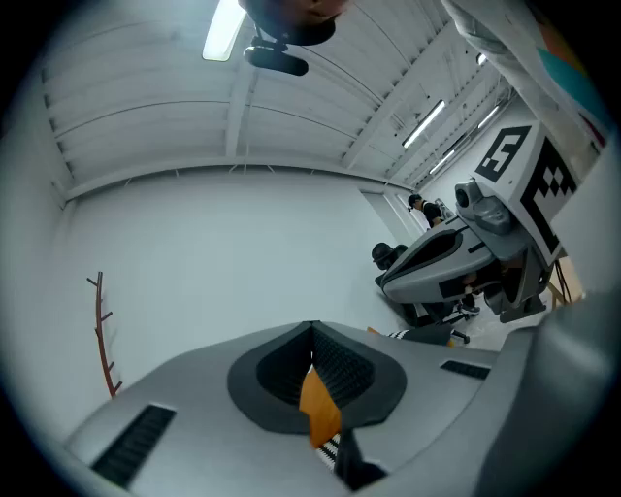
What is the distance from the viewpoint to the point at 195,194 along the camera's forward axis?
1.05 metres

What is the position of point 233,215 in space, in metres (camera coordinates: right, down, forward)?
(-0.647, -0.277, 1.136)

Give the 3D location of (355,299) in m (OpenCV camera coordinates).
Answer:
(0.412, 0.463, 1.268)

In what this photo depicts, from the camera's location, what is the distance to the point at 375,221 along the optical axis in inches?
80.56

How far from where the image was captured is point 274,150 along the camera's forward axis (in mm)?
1521

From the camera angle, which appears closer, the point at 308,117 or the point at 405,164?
the point at 308,117

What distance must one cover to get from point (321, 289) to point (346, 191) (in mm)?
1586

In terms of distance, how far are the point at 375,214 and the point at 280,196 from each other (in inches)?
59.17

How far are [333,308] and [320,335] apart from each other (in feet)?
3.75

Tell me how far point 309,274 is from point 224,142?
5.052 feet

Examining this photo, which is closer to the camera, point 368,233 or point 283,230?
point 283,230

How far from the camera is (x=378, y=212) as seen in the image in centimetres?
266.5

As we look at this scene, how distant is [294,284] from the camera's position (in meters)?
1.09

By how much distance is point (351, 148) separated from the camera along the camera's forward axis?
195.4 centimetres

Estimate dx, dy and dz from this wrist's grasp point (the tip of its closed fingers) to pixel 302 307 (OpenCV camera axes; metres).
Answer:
(-0.069, 0.379, 0.930)

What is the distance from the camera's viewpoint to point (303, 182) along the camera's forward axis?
1.75 meters

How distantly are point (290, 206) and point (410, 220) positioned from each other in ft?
9.96

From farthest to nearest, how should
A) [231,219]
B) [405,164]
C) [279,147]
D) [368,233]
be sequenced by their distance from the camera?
[405,164], [368,233], [279,147], [231,219]

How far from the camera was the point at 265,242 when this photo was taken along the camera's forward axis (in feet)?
3.79

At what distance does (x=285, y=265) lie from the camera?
113.8 centimetres

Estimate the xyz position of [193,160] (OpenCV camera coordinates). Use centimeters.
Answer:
(-107.2, -81.1, 101.4)

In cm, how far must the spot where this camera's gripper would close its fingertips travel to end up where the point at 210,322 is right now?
96.4

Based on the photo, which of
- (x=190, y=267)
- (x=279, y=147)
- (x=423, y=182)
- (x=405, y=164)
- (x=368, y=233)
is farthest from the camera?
(x=423, y=182)

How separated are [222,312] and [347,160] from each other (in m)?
2.48

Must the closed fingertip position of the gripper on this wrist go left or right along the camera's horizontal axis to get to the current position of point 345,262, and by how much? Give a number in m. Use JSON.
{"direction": "right", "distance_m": 0.342}

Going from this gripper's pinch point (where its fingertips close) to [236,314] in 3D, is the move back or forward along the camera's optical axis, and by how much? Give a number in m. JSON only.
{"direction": "forward", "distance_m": 0.722}

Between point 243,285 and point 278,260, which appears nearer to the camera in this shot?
point 243,285
